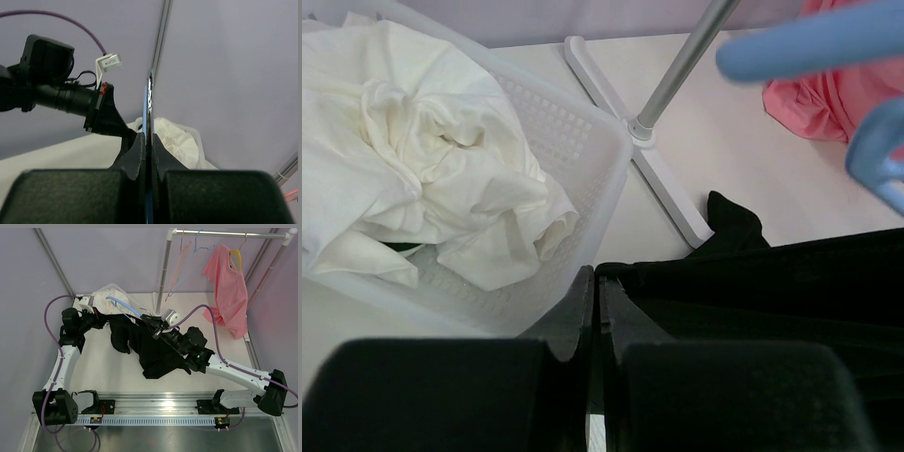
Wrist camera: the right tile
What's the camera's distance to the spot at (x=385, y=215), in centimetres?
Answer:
27.6 centimetres.
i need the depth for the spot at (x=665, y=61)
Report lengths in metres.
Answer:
0.627 metres.
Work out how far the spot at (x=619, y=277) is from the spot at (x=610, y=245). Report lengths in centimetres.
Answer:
30.7 centimetres.
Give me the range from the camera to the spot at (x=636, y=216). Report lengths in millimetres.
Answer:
472 millimetres.
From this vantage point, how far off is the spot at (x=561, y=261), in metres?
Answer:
0.335 metres.
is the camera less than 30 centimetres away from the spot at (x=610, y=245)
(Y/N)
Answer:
N.
